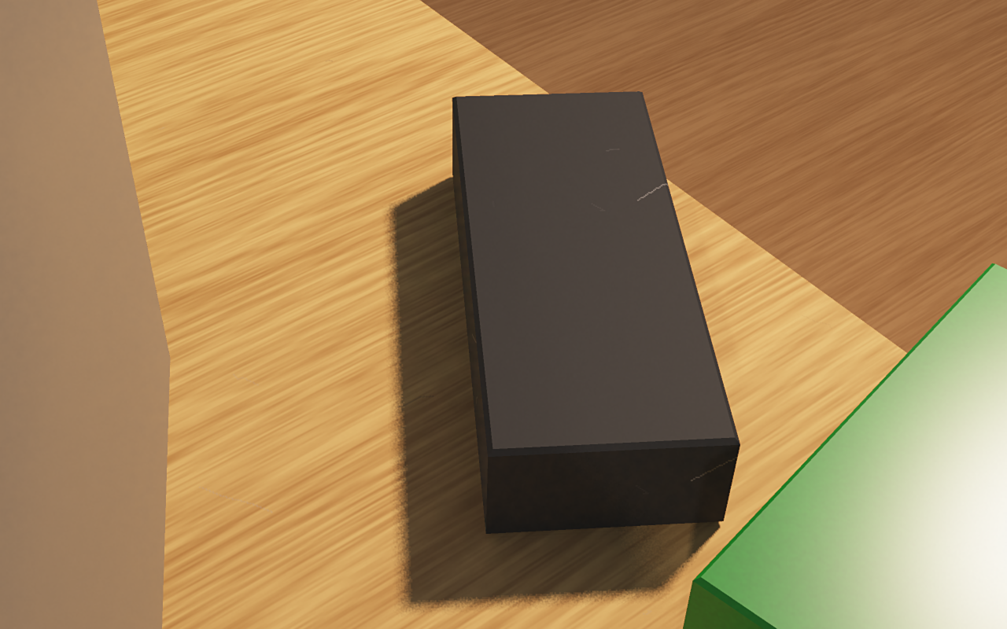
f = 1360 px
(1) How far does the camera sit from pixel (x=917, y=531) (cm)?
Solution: 16.9
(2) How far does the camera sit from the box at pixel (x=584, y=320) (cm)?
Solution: 22.2
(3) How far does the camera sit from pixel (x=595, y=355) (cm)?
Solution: 21.6
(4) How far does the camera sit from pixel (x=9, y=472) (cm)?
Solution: 11.7
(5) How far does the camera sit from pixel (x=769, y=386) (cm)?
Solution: 24.0
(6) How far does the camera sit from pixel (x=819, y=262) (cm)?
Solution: 155.6
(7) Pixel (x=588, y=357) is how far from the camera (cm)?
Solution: 21.6
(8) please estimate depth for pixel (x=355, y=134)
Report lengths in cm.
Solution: 29.2
